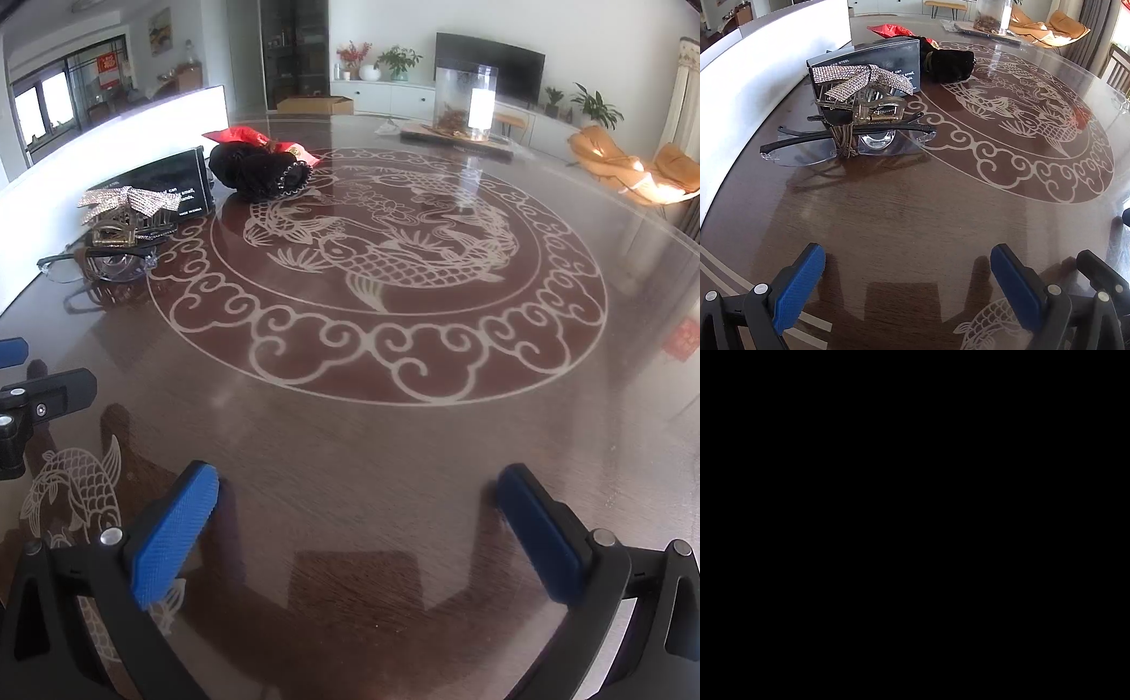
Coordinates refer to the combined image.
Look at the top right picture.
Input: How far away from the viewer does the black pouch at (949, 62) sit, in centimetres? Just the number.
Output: 19.8
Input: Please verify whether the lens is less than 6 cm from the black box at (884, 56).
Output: No
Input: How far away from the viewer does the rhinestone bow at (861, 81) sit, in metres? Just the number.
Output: 0.132
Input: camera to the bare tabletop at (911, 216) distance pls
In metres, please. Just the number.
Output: 0.131
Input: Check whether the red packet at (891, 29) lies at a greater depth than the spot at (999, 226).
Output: Yes
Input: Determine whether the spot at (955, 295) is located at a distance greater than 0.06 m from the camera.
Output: Yes
